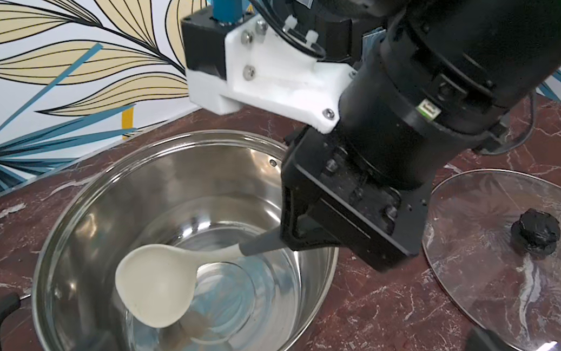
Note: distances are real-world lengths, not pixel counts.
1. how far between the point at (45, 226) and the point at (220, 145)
roughly 272 mm
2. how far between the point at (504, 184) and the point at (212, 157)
roughly 403 mm
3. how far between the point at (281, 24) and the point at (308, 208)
roughly 83 mm
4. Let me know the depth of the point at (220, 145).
roughly 426 mm
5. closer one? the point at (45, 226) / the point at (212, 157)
the point at (212, 157)
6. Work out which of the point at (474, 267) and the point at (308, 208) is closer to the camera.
the point at (308, 208)
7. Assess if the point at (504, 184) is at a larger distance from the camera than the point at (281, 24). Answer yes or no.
yes
